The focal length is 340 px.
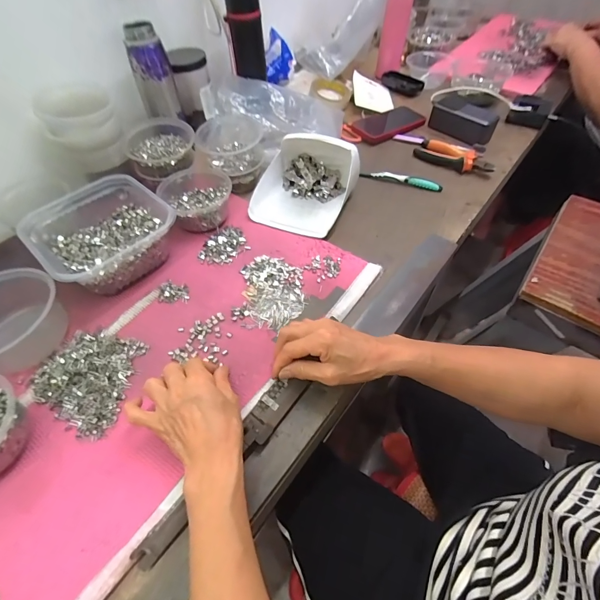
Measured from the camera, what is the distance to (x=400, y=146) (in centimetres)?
70.9

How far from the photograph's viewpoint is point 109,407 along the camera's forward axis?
1.259 ft

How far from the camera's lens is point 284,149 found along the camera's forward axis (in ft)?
2.050

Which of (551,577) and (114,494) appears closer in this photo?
(551,577)

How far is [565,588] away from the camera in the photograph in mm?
225

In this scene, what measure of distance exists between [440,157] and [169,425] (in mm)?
661

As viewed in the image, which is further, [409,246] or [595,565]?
[409,246]

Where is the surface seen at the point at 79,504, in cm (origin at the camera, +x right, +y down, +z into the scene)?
(-21.7, 20.2, 33.4)

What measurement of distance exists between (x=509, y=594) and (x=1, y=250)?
75.0cm

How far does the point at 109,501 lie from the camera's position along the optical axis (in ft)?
1.099

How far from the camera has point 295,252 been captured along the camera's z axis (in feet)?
1.735

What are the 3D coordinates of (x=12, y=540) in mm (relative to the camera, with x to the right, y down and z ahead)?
(-266, 222, 313)

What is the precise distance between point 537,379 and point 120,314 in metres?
0.512

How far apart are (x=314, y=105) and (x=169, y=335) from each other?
22.91 inches

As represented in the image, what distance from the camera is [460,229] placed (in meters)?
0.559

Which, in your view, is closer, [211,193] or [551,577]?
[551,577]

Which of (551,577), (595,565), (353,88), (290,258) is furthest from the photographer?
(353,88)

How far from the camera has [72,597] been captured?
11.39 inches

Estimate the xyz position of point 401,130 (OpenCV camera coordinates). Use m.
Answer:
(0.214, -0.358, 0.714)

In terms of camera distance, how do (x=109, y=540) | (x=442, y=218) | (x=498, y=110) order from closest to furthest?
(x=109, y=540)
(x=442, y=218)
(x=498, y=110)

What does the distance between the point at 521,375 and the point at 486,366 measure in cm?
3.4

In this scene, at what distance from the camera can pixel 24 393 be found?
400 millimetres

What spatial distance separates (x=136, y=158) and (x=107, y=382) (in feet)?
1.199
